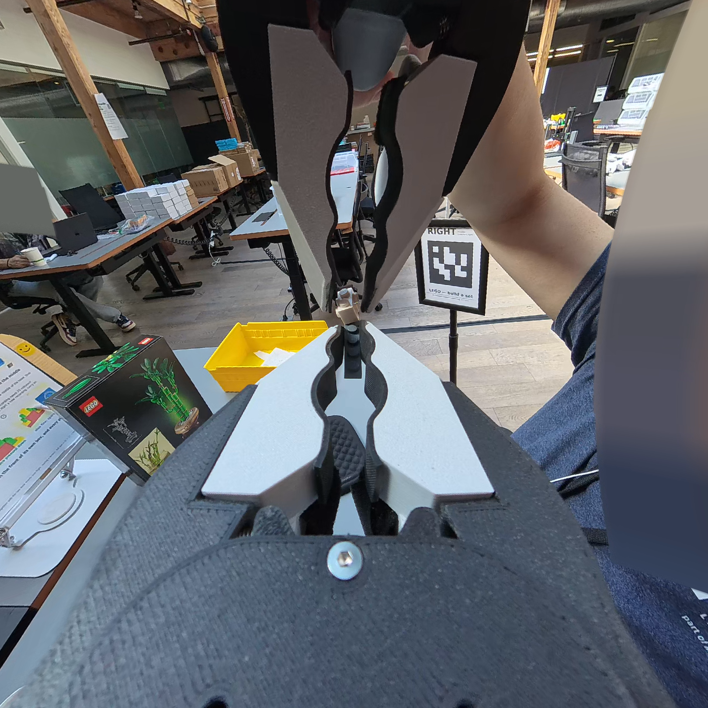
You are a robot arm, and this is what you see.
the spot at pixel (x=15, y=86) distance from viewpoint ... 3.89 meters
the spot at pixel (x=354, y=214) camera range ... 1.90 meters
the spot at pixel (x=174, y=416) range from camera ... 0.63 meters
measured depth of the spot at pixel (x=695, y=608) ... 0.21 meters
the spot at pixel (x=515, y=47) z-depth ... 0.10 meters
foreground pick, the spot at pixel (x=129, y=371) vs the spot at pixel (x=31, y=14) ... the spot at pixel (x=129, y=371)
